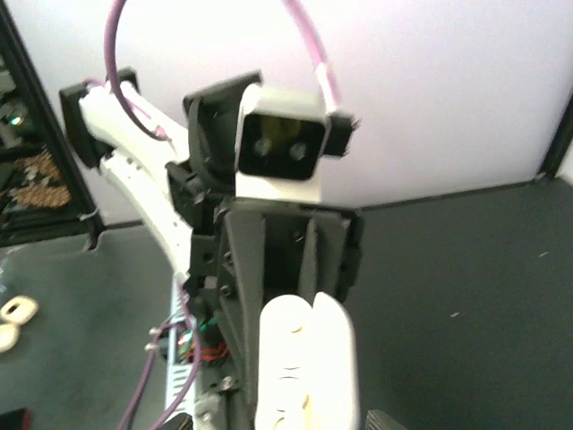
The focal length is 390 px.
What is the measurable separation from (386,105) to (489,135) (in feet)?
0.854

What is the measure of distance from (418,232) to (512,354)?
10.44 inches

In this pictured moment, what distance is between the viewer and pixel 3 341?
56.9cm

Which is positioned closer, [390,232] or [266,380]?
[266,380]

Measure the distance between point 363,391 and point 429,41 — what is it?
57.6cm

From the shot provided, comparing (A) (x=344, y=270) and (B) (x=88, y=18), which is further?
(B) (x=88, y=18)

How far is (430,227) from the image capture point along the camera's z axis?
0.756 m

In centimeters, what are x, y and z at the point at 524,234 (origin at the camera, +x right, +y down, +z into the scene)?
(43.8, 3.6, 72.9)

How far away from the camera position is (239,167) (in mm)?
197

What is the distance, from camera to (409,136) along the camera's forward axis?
0.789m

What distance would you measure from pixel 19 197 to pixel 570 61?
121.9 centimetres

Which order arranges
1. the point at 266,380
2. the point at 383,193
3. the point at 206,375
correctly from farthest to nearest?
the point at 383,193 > the point at 206,375 > the point at 266,380

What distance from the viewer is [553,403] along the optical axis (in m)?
0.493

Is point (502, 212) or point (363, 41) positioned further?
point (502, 212)

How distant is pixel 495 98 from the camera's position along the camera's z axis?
777 millimetres

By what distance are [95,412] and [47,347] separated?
6.01 inches

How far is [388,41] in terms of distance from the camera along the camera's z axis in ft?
2.179

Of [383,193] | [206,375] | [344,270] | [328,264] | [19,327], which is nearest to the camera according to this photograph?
[328,264]

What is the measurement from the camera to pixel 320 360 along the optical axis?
6.18 inches

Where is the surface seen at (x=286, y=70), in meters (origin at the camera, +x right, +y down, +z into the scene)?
(-0.001, -0.247, 0.663)

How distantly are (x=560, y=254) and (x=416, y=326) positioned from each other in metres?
0.312

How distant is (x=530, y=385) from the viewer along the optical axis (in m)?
0.511

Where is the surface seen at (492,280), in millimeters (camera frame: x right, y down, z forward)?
(339, 108, 649)
